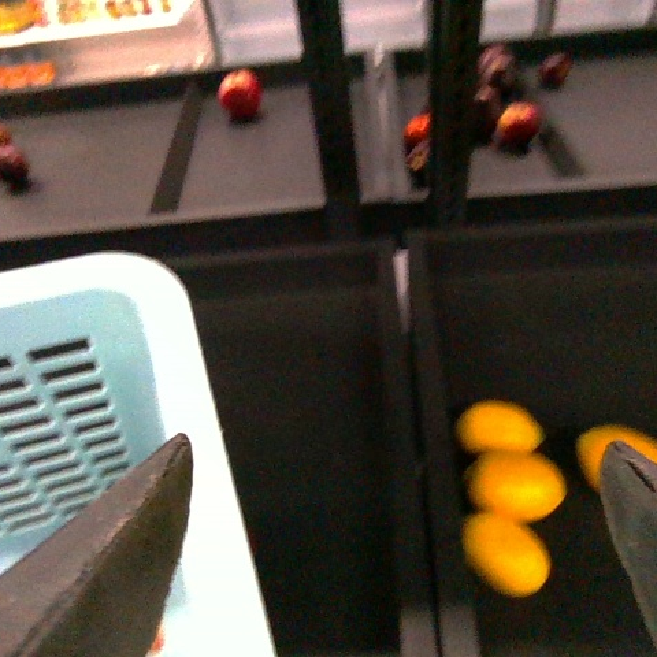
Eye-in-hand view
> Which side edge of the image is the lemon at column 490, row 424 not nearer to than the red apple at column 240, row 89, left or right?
left
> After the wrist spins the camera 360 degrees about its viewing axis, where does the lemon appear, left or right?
right
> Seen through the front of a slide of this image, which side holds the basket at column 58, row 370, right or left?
left
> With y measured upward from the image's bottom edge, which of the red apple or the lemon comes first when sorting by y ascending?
the lemon
